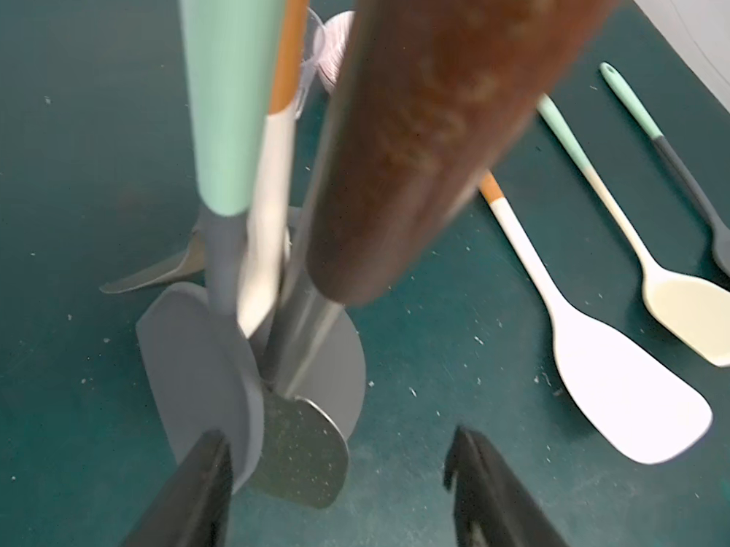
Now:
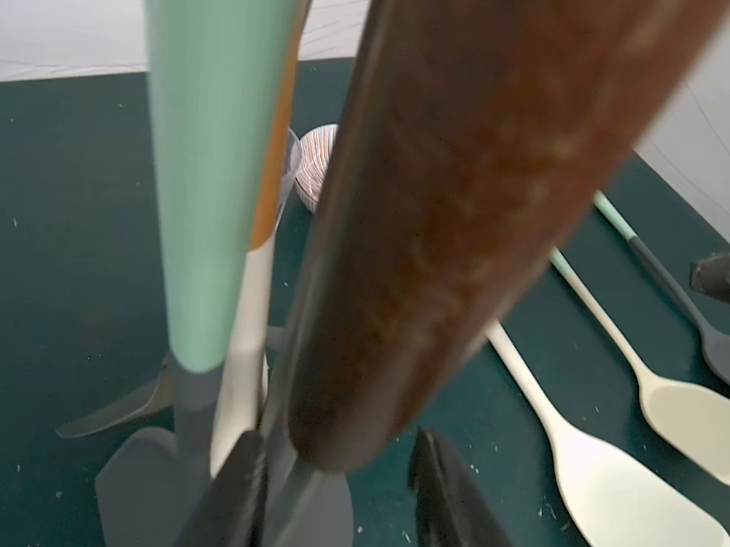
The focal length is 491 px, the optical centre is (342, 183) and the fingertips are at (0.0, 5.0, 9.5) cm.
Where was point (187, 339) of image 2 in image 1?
[214, 181]
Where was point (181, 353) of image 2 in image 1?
[209, 198]
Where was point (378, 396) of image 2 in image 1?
[389, 223]
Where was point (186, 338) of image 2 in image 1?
[214, 181]
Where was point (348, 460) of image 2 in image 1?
[361, 288]
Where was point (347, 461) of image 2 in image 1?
[360, 289]
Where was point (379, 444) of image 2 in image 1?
[390, 273]
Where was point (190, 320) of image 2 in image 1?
[217, 161]
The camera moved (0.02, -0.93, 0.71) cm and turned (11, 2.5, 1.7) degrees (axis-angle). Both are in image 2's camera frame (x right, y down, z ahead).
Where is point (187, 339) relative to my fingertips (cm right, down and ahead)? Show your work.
Match in image 1: (214, 181)
Lens distortion: small, but non-square pixels can throw off triangulation
Estimated depth ≈ 10.0 cm
Right of the camera ≈ -3.2 cm
Down from the camera ≈ 3.0 cm
From the fingertips = (right, down, depth) - fingertips = (-3.2, 3.0, 10.0) - (0.0, 5.0, 9.5) = (-3.2, -2.0, 0.5) cm
If I closed now, would that point be between the fingertips? maybe
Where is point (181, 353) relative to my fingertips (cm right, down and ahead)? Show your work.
Match in image 1: (209, 198)
Lens distortion: small, but non-square pixels can throw off triangulation
Estimated depth ≈ 10.4 cm
Right of the camera ≈ -3.4 cm
Down from the camera ≈ 3.4 cm
From the fingertips = (right, down, depth) - fingertips = (-3.4, 3.4, 10.4) - (0.0, 5.0, 9.5) = (-3.4, -1.6, 0.9) cm
If I closed now, would that point be between the fingertips? no
